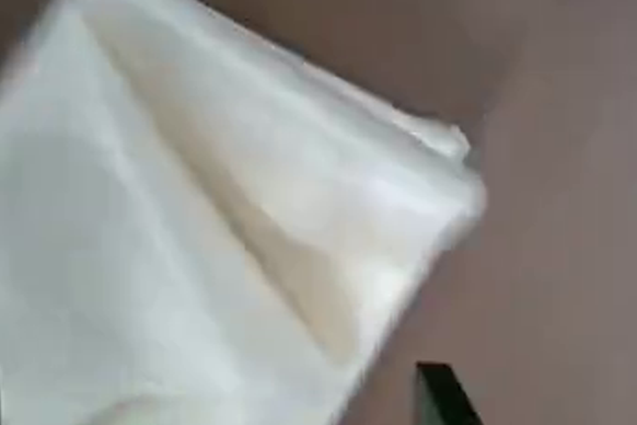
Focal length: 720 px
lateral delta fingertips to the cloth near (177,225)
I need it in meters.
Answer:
Probably 0.024 m to the left.
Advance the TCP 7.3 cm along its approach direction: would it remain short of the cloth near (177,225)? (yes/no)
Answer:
Yes
